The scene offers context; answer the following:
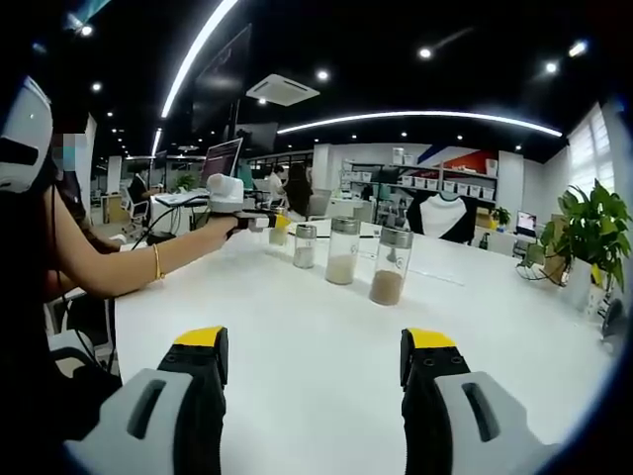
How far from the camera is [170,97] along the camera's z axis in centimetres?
235.6

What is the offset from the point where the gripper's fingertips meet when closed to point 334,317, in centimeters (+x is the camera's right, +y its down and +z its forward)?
(1.8, 5.8, 15.2)

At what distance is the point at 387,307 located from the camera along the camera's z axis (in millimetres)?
309

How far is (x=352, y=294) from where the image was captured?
0.349 metres

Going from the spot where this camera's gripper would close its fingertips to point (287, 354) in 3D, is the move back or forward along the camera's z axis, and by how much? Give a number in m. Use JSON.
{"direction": "forward", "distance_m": 0.071}

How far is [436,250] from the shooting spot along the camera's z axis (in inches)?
27.54

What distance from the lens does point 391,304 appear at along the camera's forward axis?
313mm

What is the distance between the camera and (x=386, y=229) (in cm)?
31.0

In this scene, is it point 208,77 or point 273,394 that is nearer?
point 273,394

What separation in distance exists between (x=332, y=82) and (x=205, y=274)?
3.724 meters

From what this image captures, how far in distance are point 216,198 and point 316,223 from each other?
0.705 metres

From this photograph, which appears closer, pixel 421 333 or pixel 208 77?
pixel 421 333

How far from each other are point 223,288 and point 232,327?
0.356ft

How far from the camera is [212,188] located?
0.347 meters

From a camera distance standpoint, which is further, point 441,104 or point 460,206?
point 441,104

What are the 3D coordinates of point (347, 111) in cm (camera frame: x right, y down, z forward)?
(75.5, -280.1, 400.6)

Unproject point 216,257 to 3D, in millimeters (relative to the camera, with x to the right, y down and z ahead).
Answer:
(-232, 49, 457)

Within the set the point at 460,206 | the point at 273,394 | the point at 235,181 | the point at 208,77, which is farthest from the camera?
the point at 460,206

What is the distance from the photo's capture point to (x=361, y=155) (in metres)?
5.367

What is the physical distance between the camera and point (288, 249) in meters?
0.574

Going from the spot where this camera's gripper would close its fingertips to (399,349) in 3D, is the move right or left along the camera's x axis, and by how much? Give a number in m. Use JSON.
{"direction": "right", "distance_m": 0.091}

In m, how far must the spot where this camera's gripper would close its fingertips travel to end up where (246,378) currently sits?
0.112

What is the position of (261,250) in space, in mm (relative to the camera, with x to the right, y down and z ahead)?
(-140, 37, 547)

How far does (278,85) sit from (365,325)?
3.345 m

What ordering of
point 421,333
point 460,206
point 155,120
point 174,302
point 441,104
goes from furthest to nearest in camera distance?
1. point 155,120
2. point 441,104
3. point 460,206
4. point 174,302
5. point 421,333

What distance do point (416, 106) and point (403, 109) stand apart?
1.103ft

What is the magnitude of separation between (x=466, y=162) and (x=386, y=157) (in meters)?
2.187
